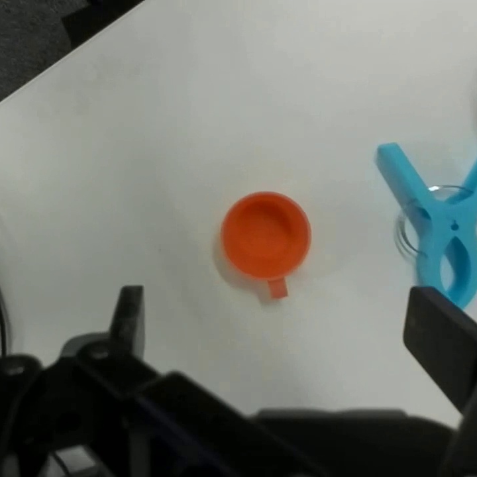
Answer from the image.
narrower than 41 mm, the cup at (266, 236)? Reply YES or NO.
NO
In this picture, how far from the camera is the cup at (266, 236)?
344 mm
